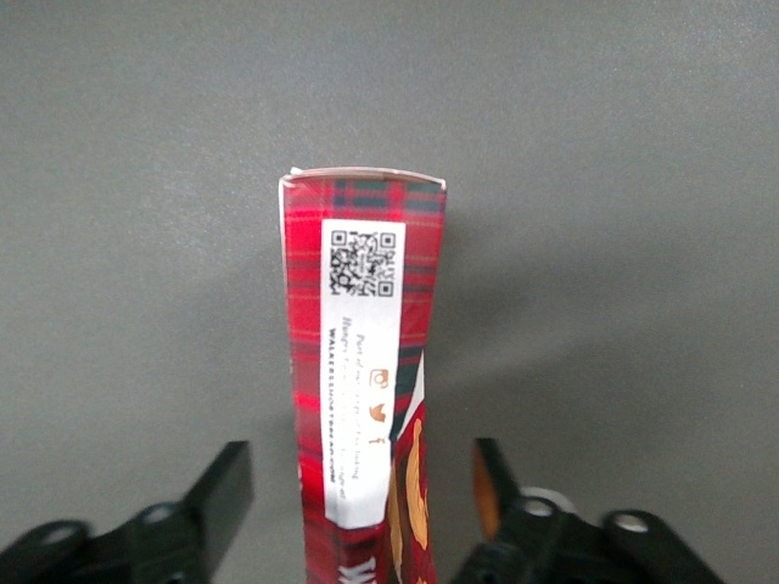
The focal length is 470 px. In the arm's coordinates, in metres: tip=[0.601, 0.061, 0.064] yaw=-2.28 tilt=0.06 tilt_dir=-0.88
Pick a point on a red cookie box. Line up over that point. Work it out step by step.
Red cookie box: at (365, 366)
Going straight down, the gripper lands at: (357, 449)
Offset right in the image ≈ 0.006 m
Offset up in the image ≈ 0.042 m
Image right, in the arm's axes = (cos(yaw), sin(yaw)) = (cos(-2.28), sin(-2.28)) = (-0.651, -0.759)
Image up, in the arm's axes = (-sin(yaw), cos(yaw)) = (0.759, -0.651)
Move = offset right × image right + offset up × image up = 0.006 × (-0.651, -0.759) + 0.042 × (0.759, -0.651) = (0.028, -0.032) m
New position = tip + move = (0.601, 0.061) + (0.028, -0.032) = (0.629, 0.029) m
Length of the move = √(0.028² + (-0.032)²) = 0.043 m
Lined up already (within 0.02 m)? 0.043 ≥ 0.02, so no
